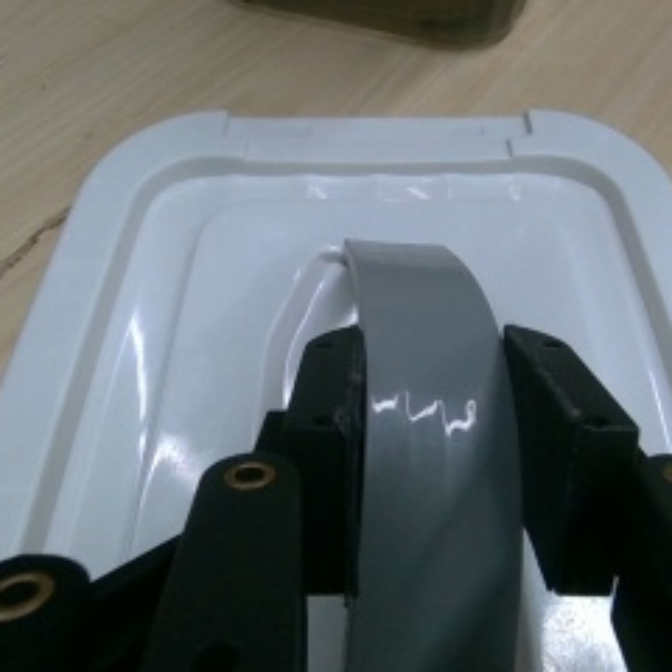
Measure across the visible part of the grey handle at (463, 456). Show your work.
True size ≈ 2.1 cm
Endpoints: (366, 456), (517, 457)
Size in the image = √((517 - 366)² + (457 - 456)²) = 151 px
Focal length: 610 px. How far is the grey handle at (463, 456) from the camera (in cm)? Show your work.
Depth = focal length · true size / size in the image = 610 · 2.1 / 151 = 8.5 cm
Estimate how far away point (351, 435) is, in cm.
7.5
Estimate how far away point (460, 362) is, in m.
0.086
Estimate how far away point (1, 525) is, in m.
0.125
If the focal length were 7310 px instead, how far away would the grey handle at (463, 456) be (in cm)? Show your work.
Depth = focal length · true size / size in the image = 7310 · 2.1 / 151 = 101.7 cm
